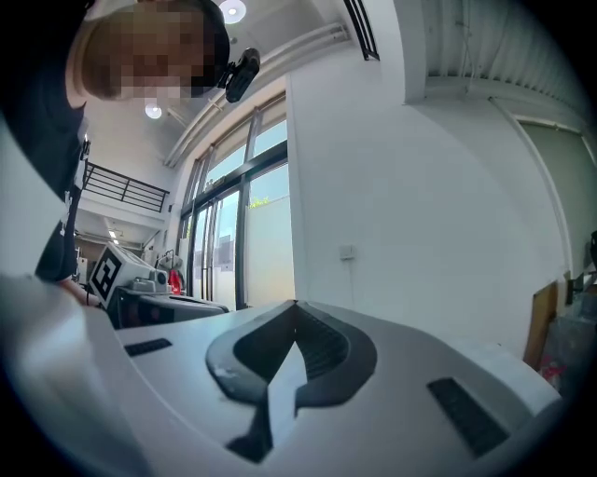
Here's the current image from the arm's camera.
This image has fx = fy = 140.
* **measured depth of pixel (x=282, y=185) (metres):** 1.6
* **true distance pixel (x=274, y=107) to pixel (x=236, y=193) (metres):** 2.0
* **nearest to cam (pixel (x=380, y=268)|pixel (x=274, y=107)):** pixel (x=380, y=268)
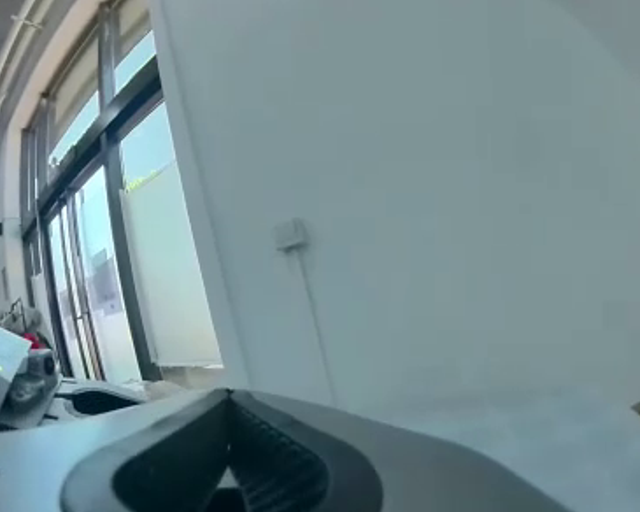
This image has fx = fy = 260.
* **measured depth of pixel (x=41, y=235) (metres):** 1.8
* **true distance pixel (x=41, y=235) to pixel (x=428, y=64) (metres):** 3.5
* **nearest to cam (pixel (x=428, y=64)|pixel (x=132, y=228)):** pixel (x=428, y=64)
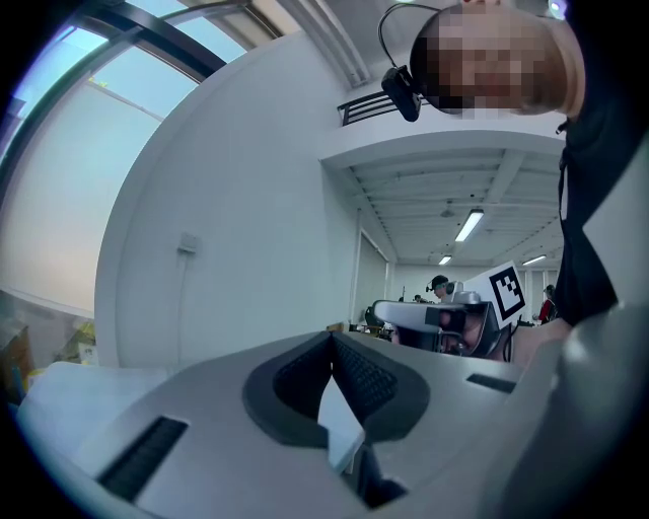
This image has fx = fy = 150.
* **measured depth of pixel (x=296, y=120) (metres):** 1.1
* **true distance pixel (x=450, y=161) to pixel (x=288, y=180) (metres):** 1.8
* **nearest to cam (pixel (x=450, y=161)|pixel (x=387, y=248)):** pixel (x=450, y=161)
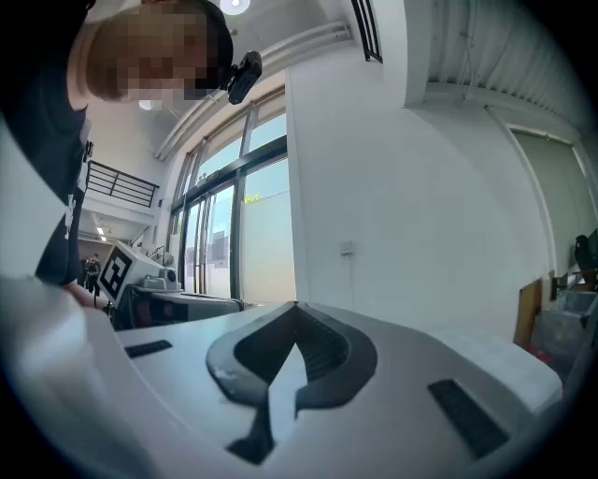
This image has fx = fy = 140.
* **measured depth of pixel (x=410, y=201) (metres):** 0.7
* **true distance pixel (x=408, y=279) to pixel (x=421, y=155) (metres):** 0.9
* **nearest to cam (pixel (x=377, y=298)|pixel (x=305, y=280)):** pixel (x=377, y=298)
